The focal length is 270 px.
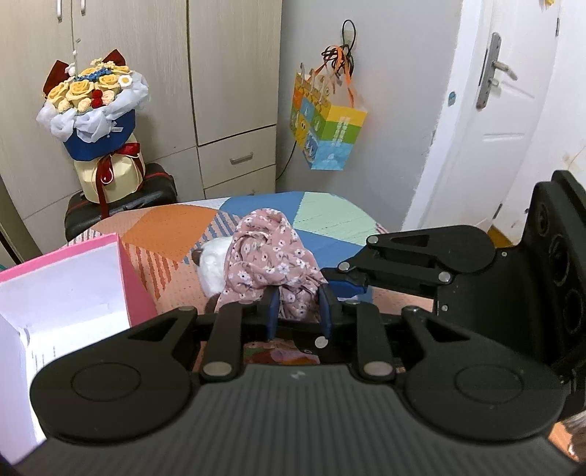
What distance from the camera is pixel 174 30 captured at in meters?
0.59

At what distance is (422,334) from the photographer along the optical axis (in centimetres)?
7.2

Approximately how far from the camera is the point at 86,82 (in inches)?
14.76

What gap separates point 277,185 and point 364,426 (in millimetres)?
1289

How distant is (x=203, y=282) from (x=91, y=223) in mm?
549

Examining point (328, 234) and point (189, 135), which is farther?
point (189, 135)

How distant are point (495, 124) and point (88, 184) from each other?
116.9 centimetres

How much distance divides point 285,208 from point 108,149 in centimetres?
43.3

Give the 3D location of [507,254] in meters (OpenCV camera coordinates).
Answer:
(0.130, 0.018, 0.130)

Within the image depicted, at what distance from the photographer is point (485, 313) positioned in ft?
0.37

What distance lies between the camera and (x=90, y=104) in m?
0.39

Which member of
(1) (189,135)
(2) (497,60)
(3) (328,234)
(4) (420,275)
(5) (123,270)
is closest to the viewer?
(4) (420,275)

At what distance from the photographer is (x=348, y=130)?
0.66 metres

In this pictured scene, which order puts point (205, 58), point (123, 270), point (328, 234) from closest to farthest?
point (123, 270), point (328, 234), point (205, 58)

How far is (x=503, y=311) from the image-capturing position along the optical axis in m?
0.11

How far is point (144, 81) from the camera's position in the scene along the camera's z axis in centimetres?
51.4

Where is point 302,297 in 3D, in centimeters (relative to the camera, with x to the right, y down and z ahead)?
(0.4, 3.8, 14.2)

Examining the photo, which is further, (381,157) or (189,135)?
(189,135)

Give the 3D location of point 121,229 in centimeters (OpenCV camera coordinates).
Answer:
(-27.2, 0.5, 36.5)

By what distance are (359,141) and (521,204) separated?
3.612 ft

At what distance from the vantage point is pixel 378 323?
82 mm

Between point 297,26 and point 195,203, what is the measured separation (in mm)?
754

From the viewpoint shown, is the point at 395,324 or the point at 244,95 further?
the point at 244,95
